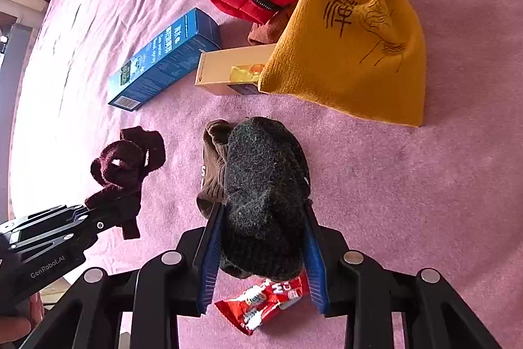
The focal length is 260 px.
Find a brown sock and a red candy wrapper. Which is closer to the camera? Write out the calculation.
Brown sock: pixel (213, 172), depth ~ 24.9 cm
Red candy wrapper: pixel (262, 301), depth ~ 20.3 cm
Compare the depths: 20.3 < 24.9
Answer: red candy wrapper
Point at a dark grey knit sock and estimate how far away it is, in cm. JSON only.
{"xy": [266, 189], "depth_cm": 10.3}
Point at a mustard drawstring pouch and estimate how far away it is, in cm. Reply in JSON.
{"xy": [352, 43], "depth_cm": 16.4}
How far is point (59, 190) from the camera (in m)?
0.495
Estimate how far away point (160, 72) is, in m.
0.293
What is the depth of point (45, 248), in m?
0.108
